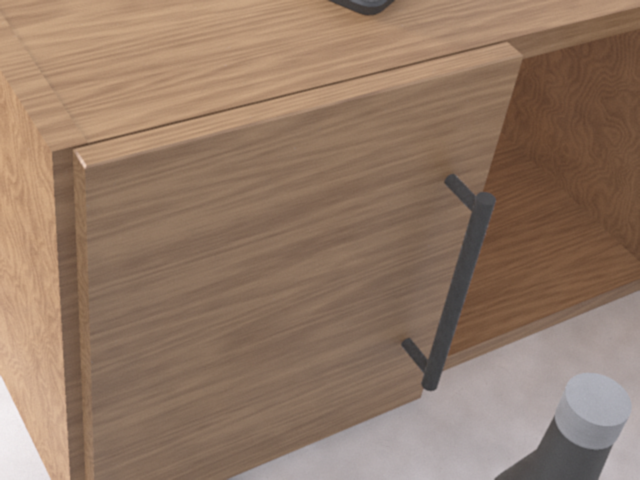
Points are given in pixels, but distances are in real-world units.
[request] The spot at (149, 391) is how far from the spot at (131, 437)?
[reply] Around 3.7 cm.
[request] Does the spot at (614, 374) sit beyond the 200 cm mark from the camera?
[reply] Nope
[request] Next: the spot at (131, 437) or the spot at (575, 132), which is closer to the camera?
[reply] The closer one is the spot at (131, 437).
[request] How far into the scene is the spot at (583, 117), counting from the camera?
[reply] Roughly 89.0 cm.
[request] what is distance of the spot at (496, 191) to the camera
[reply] The spot at (496, 191) sits about 92.4 cm away.
